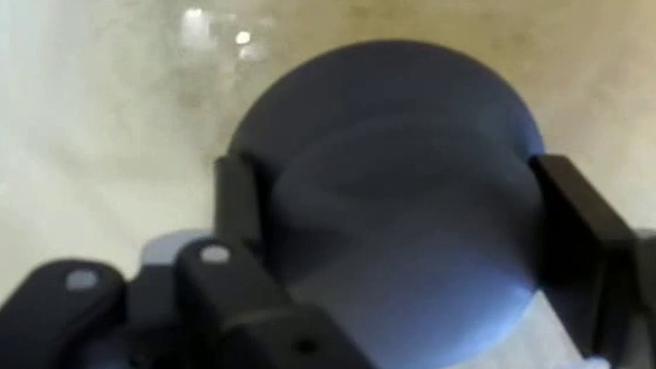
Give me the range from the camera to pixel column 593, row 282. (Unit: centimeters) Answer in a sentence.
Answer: The distance from the camera to pixel column 593, row 282 is 14.3 cm.
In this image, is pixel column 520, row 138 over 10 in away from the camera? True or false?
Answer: False.
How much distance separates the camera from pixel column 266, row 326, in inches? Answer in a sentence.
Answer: Relative to the camera, pixel column 266, row 326 sits at a depth of 4.0 in.
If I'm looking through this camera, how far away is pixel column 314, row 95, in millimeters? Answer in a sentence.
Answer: Pixel column 314, row 95 is at a depth of 163 mm.
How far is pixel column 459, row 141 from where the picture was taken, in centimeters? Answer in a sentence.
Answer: Pixel column 459, row 141 has a depth from the camera of 15.7 cm.
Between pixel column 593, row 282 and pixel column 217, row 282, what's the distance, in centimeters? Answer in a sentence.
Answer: Going straight from pixel column 593, row 282 to pixel column 217, row 282 covers 6.3 cm.
